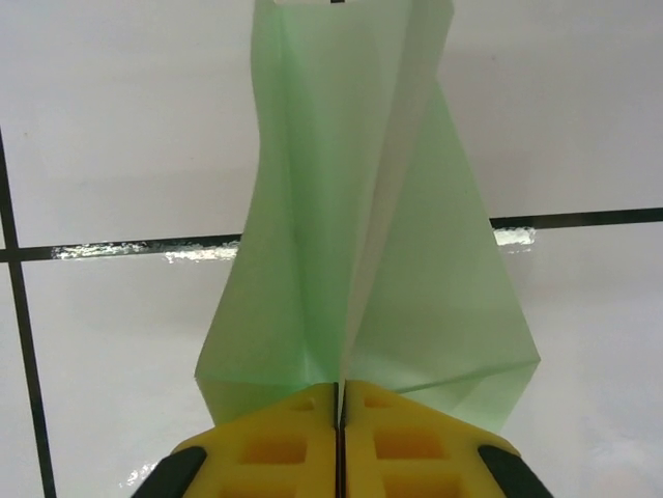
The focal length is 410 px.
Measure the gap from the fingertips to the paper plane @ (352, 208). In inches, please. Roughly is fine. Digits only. 2
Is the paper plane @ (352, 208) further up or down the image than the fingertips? up
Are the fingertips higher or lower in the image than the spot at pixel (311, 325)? lower
